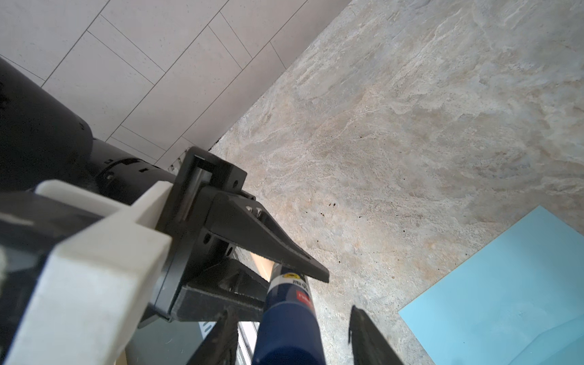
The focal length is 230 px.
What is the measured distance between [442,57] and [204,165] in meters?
0.47

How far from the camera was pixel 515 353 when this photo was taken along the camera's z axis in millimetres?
249

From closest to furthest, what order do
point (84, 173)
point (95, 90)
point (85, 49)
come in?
point (84, 173) → point (85, 49) → point (95, 90)

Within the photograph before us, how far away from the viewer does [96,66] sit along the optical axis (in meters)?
0.47

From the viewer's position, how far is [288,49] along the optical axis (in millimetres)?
642

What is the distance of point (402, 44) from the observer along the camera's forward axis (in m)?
0.47

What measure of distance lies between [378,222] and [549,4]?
415 millimetres

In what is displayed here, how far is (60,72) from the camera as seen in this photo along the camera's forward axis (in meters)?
0.45

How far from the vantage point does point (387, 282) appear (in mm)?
332

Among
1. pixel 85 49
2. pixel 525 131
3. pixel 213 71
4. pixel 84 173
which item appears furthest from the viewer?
pixel 213 71

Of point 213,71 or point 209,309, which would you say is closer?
point 209,309

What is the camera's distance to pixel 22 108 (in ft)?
0.36

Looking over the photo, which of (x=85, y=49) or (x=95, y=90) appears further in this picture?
(x=95, y=90)

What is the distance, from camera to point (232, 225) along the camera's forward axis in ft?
0.42

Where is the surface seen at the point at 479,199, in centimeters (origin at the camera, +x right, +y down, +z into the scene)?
(26.3, 2.3, 31.8)

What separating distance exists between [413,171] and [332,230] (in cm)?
16.2

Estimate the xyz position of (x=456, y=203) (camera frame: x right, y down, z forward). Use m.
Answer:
(0.238, 0.029, 0.329)

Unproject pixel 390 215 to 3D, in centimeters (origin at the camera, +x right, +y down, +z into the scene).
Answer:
(15.8, 5.1, 36.3)

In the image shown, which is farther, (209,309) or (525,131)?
(525,131)

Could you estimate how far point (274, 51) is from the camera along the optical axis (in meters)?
0.63

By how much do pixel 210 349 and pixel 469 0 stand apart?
624mm

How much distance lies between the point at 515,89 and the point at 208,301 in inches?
19.00

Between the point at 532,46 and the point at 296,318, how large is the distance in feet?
1.70
